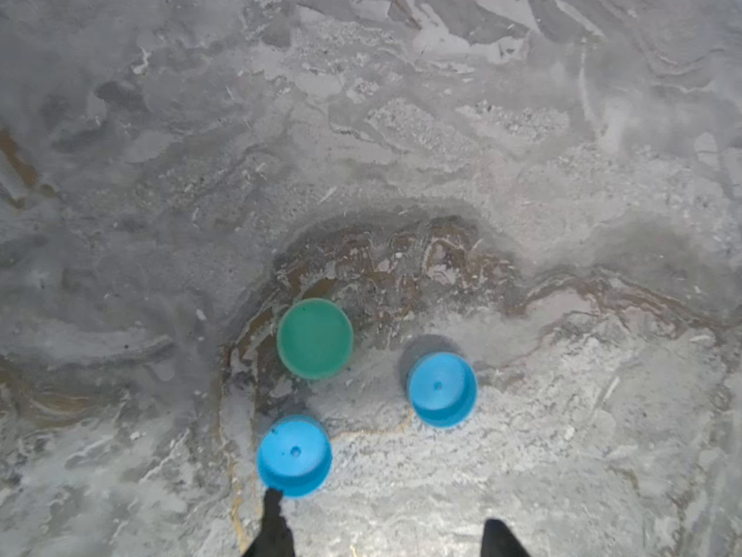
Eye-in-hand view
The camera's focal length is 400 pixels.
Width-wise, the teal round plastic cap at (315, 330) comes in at 3cm.
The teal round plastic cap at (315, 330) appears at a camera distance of 14cm.
